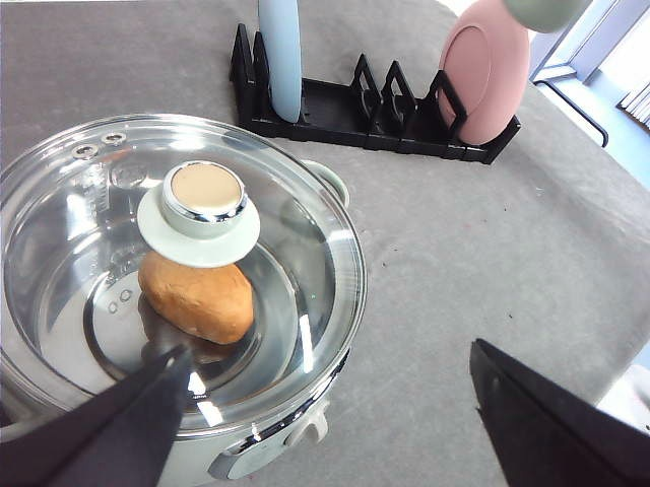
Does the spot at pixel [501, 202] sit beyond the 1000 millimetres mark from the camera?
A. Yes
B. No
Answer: B. No
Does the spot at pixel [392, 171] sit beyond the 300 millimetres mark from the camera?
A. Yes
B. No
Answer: A. Yes
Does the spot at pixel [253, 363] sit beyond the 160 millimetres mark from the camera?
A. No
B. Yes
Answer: B. Yes
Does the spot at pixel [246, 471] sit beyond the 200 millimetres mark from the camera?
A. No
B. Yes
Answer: B. Yes
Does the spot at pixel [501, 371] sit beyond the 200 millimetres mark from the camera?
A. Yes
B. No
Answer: B. No
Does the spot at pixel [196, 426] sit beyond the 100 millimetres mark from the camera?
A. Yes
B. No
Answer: A. Yes
